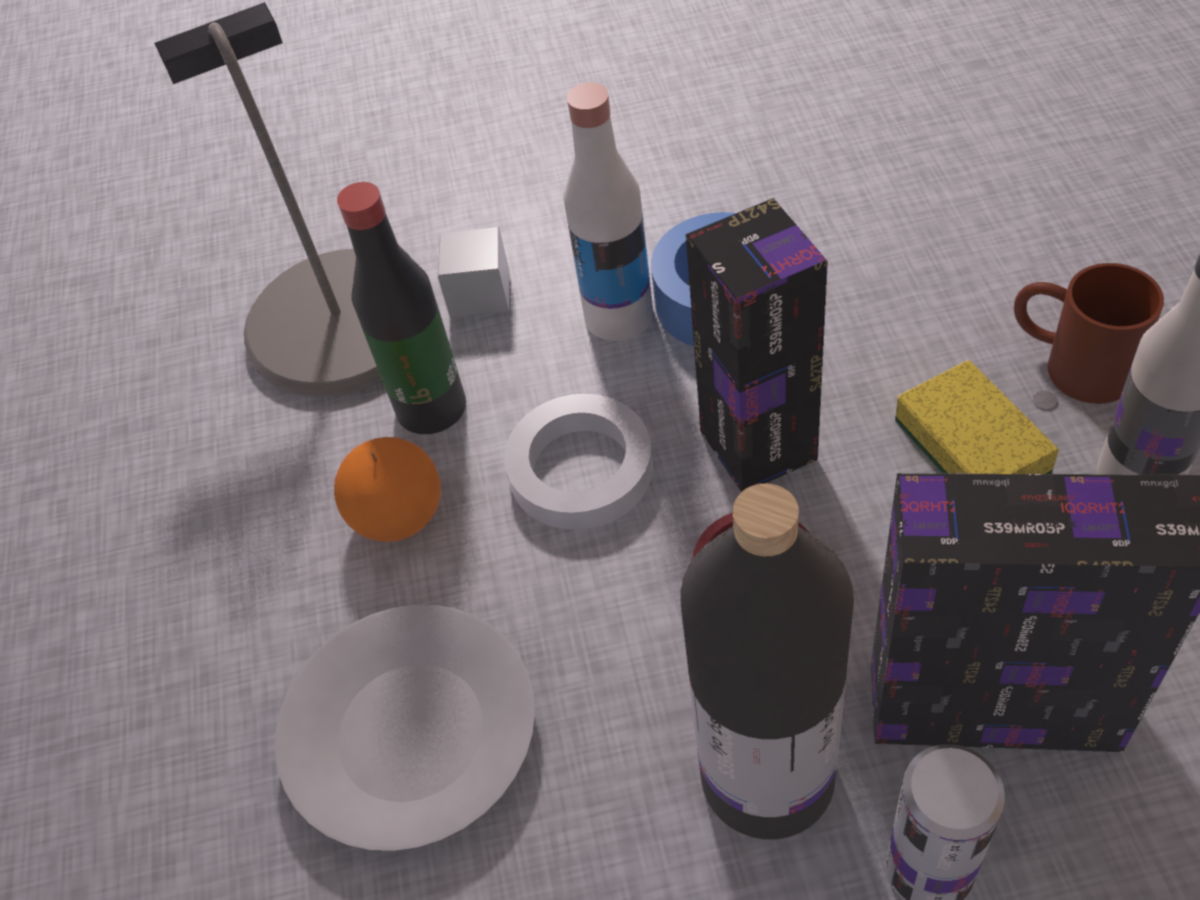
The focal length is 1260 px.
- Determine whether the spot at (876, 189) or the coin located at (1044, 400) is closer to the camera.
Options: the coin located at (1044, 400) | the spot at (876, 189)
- the coin located at (1044, 400)
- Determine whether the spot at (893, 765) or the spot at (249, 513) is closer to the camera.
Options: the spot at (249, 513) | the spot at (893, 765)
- the spot at (893, 765)
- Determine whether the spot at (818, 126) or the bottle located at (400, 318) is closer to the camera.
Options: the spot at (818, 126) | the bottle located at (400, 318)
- the bottle located at (400, 318)
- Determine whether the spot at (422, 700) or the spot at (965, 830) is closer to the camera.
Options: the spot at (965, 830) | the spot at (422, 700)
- the spot at (965, 830)
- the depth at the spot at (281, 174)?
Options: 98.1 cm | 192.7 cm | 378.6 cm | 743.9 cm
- 98.1 cm
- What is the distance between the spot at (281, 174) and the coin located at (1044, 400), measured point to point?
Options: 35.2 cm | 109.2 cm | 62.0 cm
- 62.0 cm
